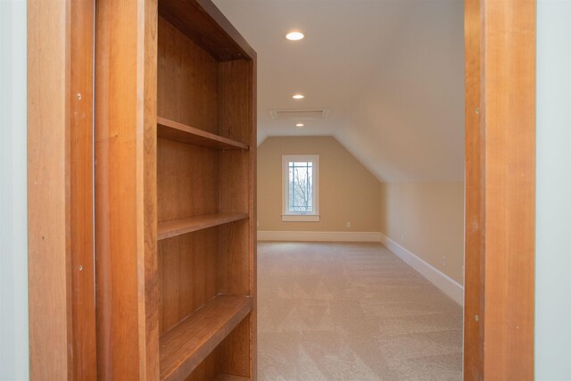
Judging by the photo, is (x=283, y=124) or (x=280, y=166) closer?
(x=283, y=124)

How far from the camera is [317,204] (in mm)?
7762

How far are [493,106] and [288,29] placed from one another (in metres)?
1.89

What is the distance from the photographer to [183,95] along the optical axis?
5.64 ft

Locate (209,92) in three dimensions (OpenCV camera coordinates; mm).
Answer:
(-418, -537, 1947)

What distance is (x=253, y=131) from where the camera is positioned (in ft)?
6.59

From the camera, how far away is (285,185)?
784 cm

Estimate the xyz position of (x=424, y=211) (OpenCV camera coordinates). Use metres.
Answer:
(1.88, 0.28, 4.82)

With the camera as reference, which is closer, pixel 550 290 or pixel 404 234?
pixel 550 290

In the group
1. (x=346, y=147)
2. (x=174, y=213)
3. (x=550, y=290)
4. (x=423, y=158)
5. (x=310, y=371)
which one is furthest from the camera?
(x=346, y=147)

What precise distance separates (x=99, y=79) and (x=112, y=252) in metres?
0.50

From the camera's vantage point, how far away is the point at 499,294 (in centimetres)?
89

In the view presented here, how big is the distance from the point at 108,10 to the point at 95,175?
471 millimetres

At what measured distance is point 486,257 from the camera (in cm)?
90

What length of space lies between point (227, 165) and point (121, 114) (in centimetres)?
103

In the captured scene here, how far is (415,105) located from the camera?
3.18m

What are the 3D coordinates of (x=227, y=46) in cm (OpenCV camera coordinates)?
(-30, -74, 182)

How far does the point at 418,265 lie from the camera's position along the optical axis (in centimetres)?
500

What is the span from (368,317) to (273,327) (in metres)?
0.91

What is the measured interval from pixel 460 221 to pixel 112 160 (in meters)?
3.58

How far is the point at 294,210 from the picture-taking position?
25.9 ft

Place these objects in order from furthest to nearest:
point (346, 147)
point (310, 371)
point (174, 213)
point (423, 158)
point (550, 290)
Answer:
point (346, 147) > point (423, 158) > point (310, 371) > point (174, 213) > point (550, 290)

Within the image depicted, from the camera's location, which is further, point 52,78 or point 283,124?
point 283,124
